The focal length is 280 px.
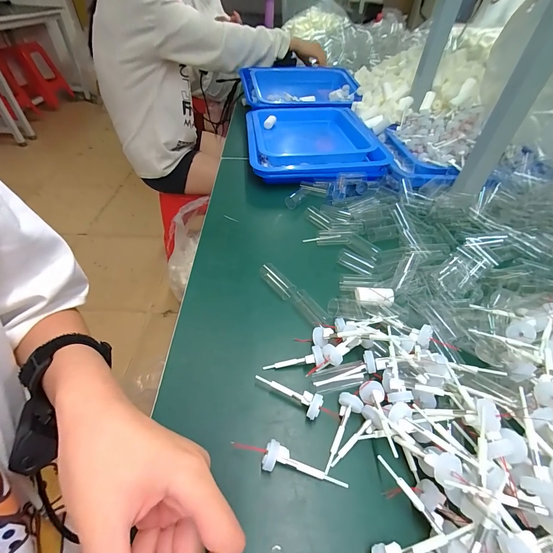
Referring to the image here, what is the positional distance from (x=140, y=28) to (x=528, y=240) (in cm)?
96.6

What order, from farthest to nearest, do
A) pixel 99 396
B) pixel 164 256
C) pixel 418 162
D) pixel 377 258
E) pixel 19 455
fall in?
pixel 164 256 → pixel 418 162 → pixel 377 258 → pixel 19 455 → pixel 99 396

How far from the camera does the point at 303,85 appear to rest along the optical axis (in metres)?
0.867

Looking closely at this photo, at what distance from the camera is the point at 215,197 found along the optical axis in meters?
0.504

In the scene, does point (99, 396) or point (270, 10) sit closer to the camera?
point (99, 396)

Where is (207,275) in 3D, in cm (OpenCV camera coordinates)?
(-8.9, -0.1, 36.4)

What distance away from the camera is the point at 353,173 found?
1.662 feet

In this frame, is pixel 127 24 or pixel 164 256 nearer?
pixel 127 24

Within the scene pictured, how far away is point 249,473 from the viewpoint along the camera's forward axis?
219 mm

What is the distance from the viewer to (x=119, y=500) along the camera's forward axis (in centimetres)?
14.4

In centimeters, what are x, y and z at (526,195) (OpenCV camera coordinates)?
(41.0, -13.4, 46.6)

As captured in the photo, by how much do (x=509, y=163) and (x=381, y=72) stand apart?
66.2 cm

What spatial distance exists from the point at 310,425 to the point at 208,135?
1178 millimetres

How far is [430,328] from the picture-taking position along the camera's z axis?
0.279m

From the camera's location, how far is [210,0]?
4.704ft

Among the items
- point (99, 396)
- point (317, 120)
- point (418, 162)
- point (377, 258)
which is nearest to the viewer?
point (99, 396)

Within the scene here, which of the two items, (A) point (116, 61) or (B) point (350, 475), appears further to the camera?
(A) point (116, 61)

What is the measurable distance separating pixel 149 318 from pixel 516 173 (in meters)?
1.266

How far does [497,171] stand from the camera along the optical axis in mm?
498

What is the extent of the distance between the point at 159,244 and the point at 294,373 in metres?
1.322

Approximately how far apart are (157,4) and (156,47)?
0.336 ft

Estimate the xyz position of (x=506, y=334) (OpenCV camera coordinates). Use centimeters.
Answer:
(21.5, 5.4, 26.6)

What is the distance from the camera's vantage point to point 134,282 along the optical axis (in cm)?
134.1
